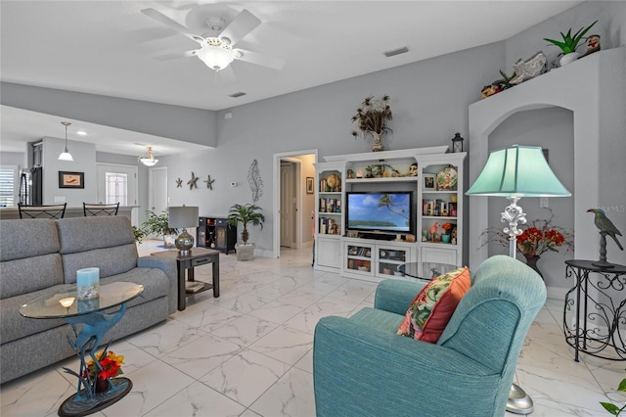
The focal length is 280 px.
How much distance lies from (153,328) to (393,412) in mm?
2450

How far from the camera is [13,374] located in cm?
186

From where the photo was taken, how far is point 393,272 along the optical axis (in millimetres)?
4199

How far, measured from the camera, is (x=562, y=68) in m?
2.78

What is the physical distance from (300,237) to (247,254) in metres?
1.72

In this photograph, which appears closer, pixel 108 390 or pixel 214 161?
pixel 108 390

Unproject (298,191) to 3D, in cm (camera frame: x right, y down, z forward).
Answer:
(-35, -43, 707)

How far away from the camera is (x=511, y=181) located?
62.3 inches

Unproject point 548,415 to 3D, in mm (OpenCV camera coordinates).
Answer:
(1383, 1216, 1668)

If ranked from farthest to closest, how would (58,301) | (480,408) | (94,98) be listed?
(94,98) > (58,301) > (480,408)

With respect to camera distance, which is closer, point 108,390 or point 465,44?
point 108,390

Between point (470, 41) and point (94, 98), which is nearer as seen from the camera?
point (470, 41)

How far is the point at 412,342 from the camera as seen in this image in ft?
4.03

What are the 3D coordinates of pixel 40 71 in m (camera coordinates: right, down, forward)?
(-3.62, -1.81, 3.77)

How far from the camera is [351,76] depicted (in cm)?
485

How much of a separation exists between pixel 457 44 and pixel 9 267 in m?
5.34

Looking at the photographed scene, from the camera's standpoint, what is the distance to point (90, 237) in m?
2.79

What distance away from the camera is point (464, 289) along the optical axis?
1377 mm

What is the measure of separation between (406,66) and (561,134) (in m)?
2.26

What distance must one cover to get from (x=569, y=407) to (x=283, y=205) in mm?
6068

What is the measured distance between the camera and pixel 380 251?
169 inches

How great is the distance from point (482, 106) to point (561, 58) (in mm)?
871

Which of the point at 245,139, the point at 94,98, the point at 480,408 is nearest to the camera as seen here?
the point at 480,408
